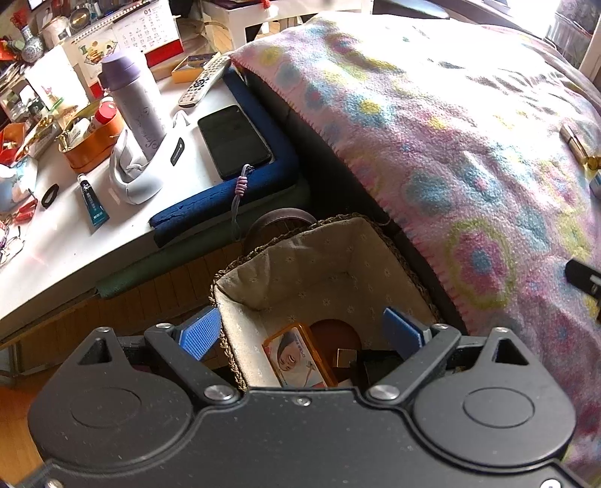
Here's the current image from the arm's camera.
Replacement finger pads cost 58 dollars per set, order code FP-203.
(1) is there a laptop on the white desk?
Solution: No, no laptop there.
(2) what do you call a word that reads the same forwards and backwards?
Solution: A word that reads the same both ways is called a palindrome.
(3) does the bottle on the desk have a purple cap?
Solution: Yes, the bottle standing on the desk has a purple cap.
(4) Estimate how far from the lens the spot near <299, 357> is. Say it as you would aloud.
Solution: eleven inches
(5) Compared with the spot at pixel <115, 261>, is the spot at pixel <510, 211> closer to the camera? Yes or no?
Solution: yes
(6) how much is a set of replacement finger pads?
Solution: 58 dollars
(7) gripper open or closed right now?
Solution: The gripper is open, with its two blue-padded fingers well apart.
